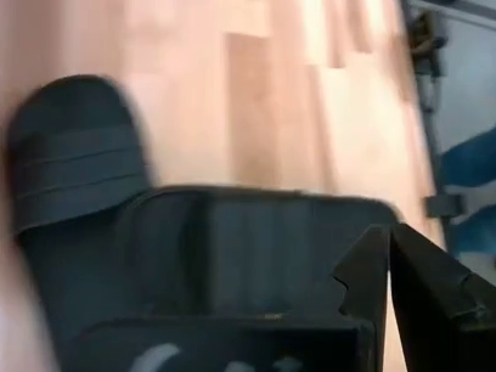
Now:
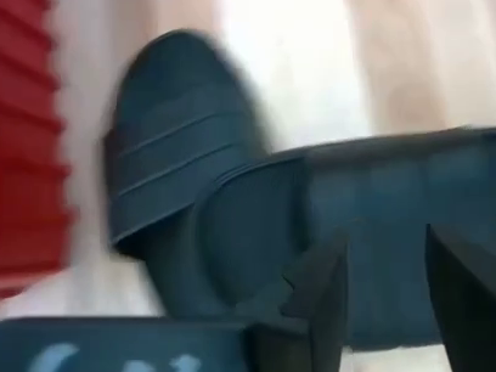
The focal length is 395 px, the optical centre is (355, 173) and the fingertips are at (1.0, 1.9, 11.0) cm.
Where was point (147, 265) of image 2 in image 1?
[25, 250]
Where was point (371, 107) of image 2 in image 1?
[232, 165]
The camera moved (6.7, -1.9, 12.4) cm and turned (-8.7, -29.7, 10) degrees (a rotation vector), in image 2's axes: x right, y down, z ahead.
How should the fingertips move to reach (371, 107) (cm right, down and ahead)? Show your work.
Same point in image 1: (232, 165)
Lens distortion: small
Corrected for the turn = (232, 165) rotated by (8.7, 29.7, -10) degrees = (436, 107)
Parallax in x = 436 - 371 = 65 px
Pixels from centre = 436 - 355 = 81 px
Depth = (focal length * move right - pixels from centre * move ahead) / parallax = (395 * 6.7 - 81 * 12.4) / 65 = (2646.5 - 1004.4) / 65 = 1642.1 / 65 = 25.3 cm
Right of the camera = (x - centre x) * depth / focal length = (371 - 355) * 25.3 / 395 = 1.0 cm
Down from the camera = (y - centre y) * depth / focal length = (107 - 173) * 25.3 / 395 = -4.2 cm
From the fingertips = (right, down, depth) - fingertips = (1.0, -4.2, 25.3) - (1.0, 1.9, 11.0) = (0.0, -6.1, 14.3) cm
Between the fingers? no
